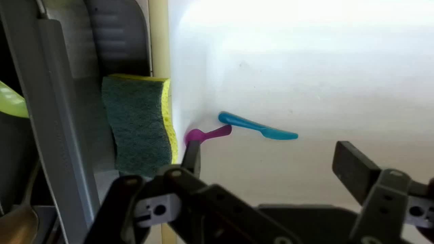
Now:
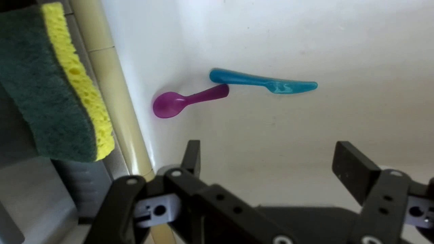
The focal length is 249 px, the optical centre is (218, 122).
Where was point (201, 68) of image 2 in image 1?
[213, 110]
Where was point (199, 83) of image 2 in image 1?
[210, 122]
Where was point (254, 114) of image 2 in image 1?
[247, 151]
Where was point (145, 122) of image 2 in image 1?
[178, 151]
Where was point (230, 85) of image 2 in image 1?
[233, 126]
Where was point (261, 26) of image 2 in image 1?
[264, 88]
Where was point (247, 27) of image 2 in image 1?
[254, 86]
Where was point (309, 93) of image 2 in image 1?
[291, 141]
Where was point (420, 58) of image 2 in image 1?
[368, 128]
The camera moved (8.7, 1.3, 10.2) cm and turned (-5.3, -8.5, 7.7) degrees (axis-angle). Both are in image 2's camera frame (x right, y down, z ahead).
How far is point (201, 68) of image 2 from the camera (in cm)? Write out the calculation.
Match in image 1: (213, 110)
Lens distortion: small
With the camera's turn undone = (213, 110) rotated by (5.3, 8.5, -7.7) degrees = (247, 85)
Disparity in x = 247 - 201 = 46 px
Pixels from centre = 247 - 218 = 29 px
Depth = (focal length × move right - pixels from centre × move ahead) / disparity = (249 × 8.7 - 29 × 10.2) / 46 = (2166.3 - 295.8) / 46 = 1870.5 / 46 = 40.7 cm
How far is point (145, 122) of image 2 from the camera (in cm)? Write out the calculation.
Match in image 1: (178, 151)
Lens distortion: small
With the camera's turn undone = (178, 151) rotated by (5.3, 8.5, -7.7) degrees = (218, 130)
Disparity in x = 218 - 145 = 73 px
Pixels from centre = 218 - 218 = 0 px
Depth = (focal length × move right - pixels from centre × move ahead) / disparity = (249 × 8.7 - 0 × 10.2) / 73 = (2166.3 - 0) / 73 = 2166.3 / 73 = 29.7 cm
